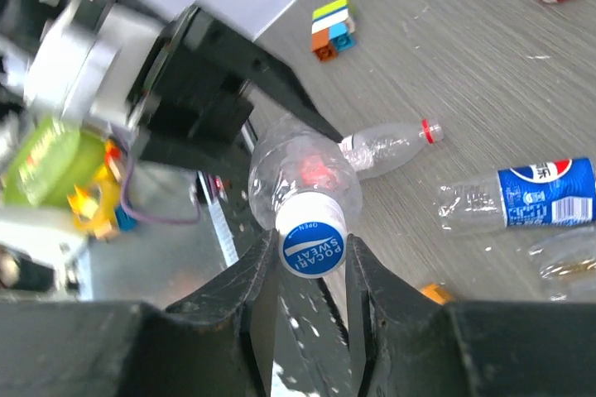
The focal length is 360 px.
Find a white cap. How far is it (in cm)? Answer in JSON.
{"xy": [310, 219], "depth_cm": 13.7}
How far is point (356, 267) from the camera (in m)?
0.10
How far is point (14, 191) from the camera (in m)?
0.93
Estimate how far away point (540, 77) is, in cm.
41.6
